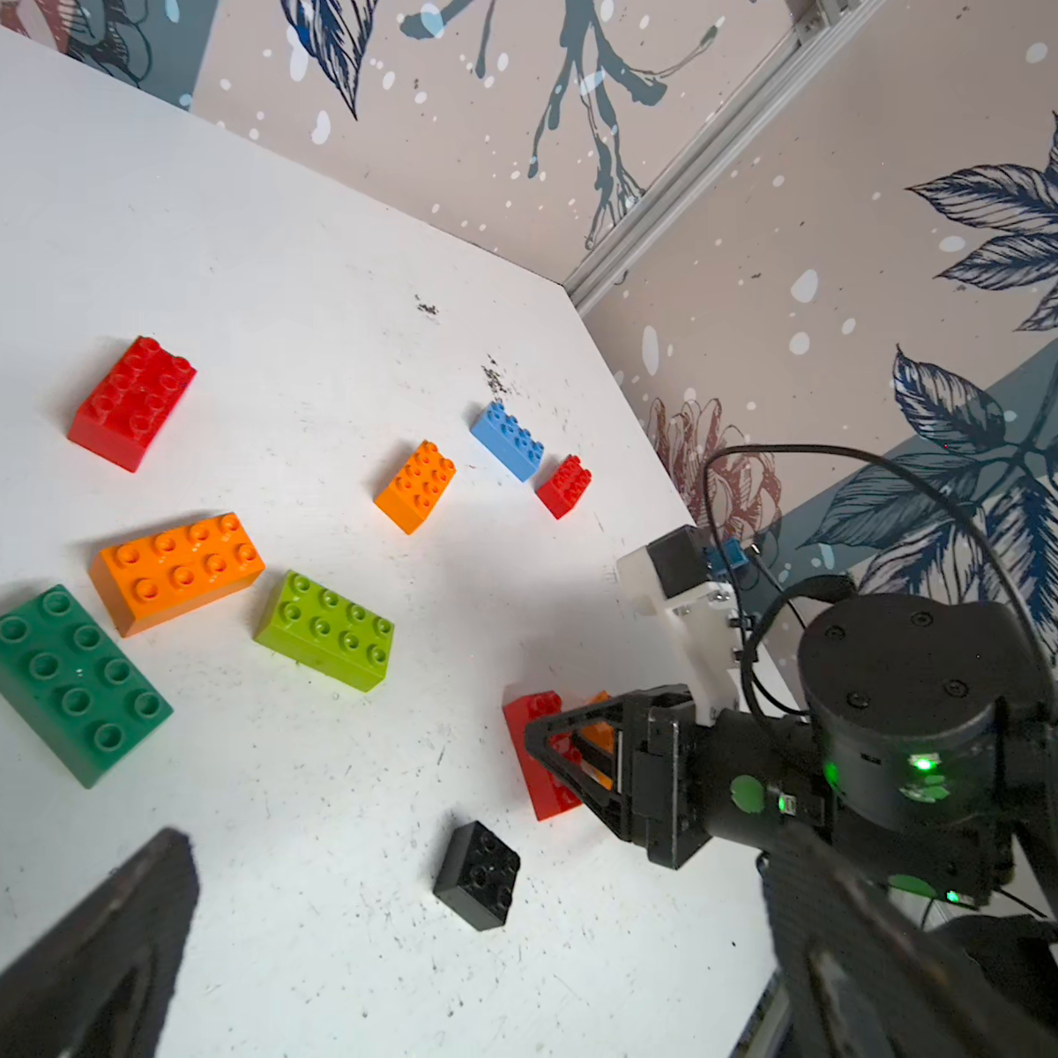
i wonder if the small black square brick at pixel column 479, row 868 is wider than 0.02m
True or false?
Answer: True.
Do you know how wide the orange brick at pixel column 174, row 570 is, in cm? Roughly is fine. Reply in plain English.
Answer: For the orange brick at pixel column 174, row 570, the width is 3cm.
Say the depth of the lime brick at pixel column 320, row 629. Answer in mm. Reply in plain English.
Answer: The estimated depth of the lime brick at pixel column 320, row 629 from the camera is 290mm.
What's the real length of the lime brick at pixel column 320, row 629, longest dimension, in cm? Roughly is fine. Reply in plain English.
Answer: Measured end to end, the lime brick at pixel column 320, row 629 is approximately 6cm.
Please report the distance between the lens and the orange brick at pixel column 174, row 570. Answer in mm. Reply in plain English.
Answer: The distance between the lens and the orange brick at pixel column 174, row 570 is 255mm.
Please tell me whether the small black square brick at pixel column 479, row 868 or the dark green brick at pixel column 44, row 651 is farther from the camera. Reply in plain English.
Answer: Between the dark green brick at pixel column 44, row 651 and the small black square brick at pixel column 479, row 868, the one that lies farther from the camera is the small black square brick.
